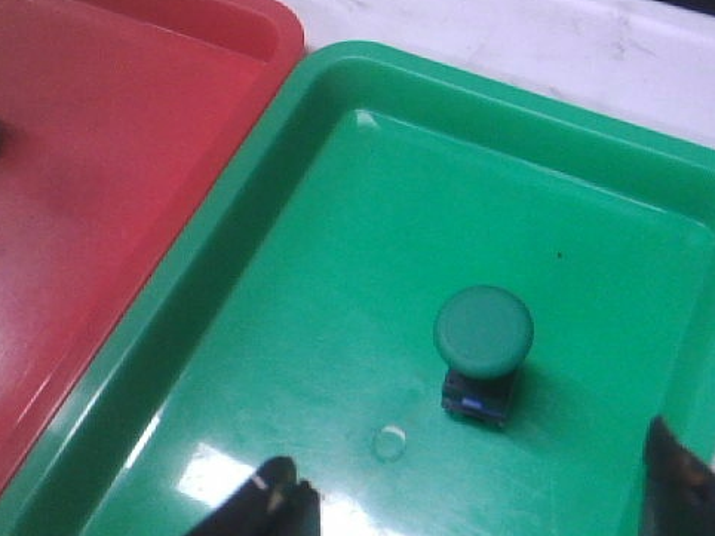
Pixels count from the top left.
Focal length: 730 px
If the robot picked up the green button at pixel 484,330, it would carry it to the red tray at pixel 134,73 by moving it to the left in the frame.
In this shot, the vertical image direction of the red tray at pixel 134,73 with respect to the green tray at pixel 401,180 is up.
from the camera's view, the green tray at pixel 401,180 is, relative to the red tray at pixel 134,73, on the right.
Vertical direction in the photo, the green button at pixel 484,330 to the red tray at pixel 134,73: up.
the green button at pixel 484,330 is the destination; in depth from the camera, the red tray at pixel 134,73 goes closer
